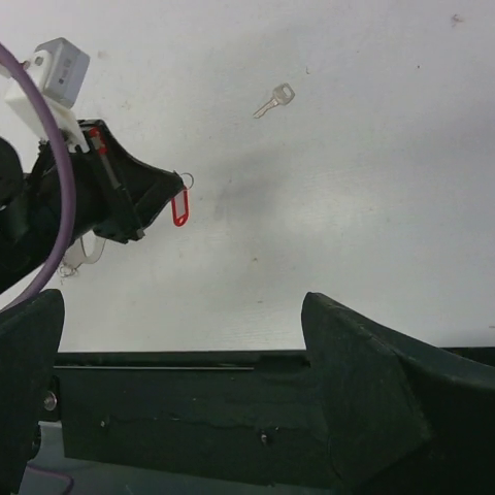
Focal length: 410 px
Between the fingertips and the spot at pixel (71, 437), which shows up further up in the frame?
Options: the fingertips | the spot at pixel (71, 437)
the fingertips

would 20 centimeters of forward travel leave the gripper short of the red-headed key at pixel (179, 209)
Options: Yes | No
Yes

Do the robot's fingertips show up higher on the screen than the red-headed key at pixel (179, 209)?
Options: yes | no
no

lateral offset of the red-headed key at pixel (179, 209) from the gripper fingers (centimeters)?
1.0 centimeters left

